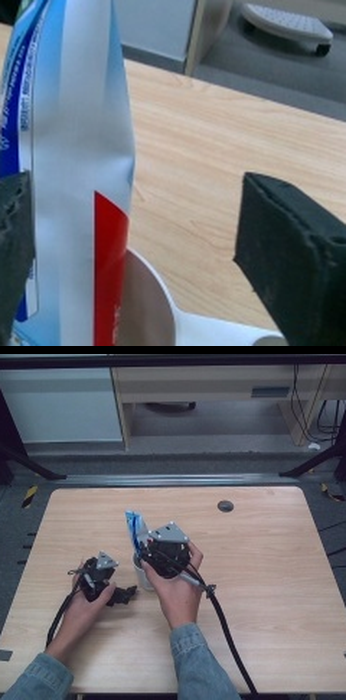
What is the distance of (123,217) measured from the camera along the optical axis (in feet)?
0.429

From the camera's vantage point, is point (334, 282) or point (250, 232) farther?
point (250, 232)

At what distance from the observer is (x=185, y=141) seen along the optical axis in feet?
1.169

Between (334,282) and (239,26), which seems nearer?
(334,282)

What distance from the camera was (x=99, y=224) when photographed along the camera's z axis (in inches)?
4.89

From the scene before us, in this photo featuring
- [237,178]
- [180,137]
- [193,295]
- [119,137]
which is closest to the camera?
[119,137]

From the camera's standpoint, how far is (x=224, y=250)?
10.93 inches

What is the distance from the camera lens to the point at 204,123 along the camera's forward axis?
38.0cm

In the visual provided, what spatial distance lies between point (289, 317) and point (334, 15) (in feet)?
4.704

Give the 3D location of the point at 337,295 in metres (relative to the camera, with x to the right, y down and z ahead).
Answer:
(0.028, 0.021, 0.075)

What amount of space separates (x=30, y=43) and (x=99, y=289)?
0.080m

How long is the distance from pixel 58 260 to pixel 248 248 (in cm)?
5.8

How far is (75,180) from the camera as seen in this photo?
11.7 centimetres

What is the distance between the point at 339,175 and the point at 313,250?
30.0cm

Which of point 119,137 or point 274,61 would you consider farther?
point 274,61

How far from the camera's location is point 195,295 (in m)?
0.249

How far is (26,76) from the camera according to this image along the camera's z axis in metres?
0.105

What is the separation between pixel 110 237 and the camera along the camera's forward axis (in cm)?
12.9

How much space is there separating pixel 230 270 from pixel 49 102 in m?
0.192

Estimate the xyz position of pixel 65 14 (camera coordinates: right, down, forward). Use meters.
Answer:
(-0.028, -0.042, 0.103)

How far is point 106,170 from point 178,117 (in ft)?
0.871

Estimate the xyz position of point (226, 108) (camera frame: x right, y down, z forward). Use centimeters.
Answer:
(4.9, -6.2, 40.2)

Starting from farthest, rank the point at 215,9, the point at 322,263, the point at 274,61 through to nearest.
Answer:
the point at 274,61 > the point at 215,9 > the point at 322,263
